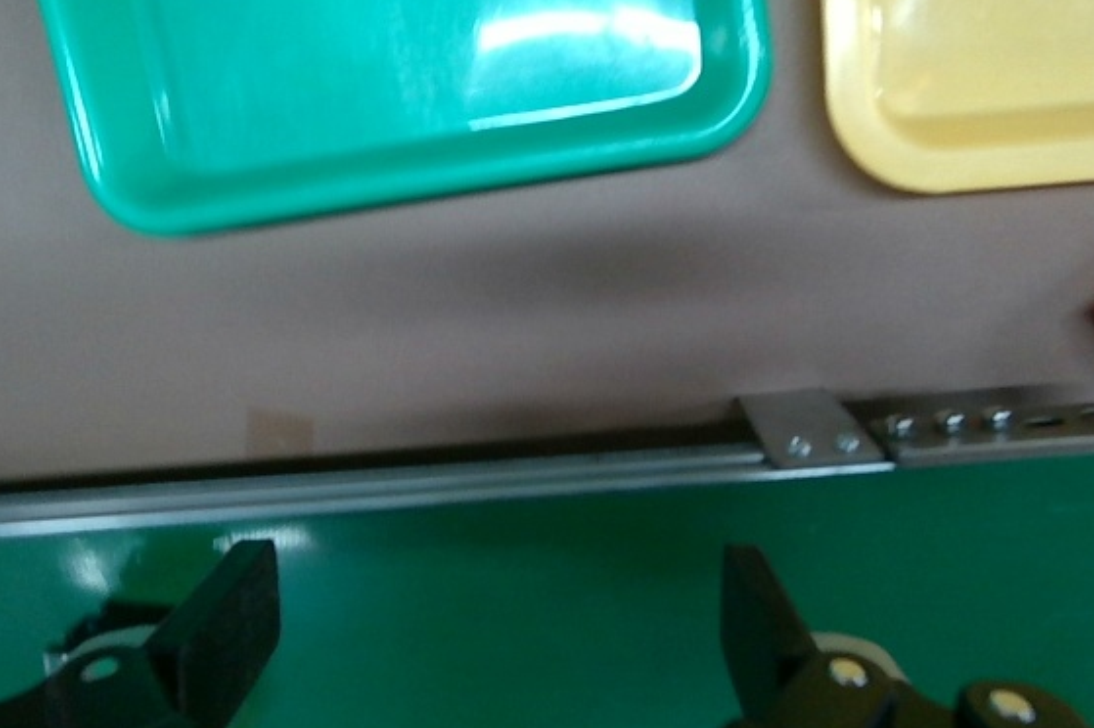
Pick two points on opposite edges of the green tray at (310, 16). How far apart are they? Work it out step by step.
True span ≈ 25.3 cm
Edge pixels: (47, 25), (766, 25)
Apparent span = 766 − 47 = 719 px
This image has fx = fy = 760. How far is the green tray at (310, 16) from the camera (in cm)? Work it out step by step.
Depth = focal length × true span ÷ apparent span = 760 × 25.3 ÷ 719 = 26.7 cm
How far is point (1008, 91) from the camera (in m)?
0.265
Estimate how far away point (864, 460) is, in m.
0.229
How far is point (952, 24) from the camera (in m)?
0.263
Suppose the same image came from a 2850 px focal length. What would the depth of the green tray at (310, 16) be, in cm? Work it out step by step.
Depth = focal length × true span ÷ apparent span = 2850 × 25.3 ÷ 719 = 100.3 cm
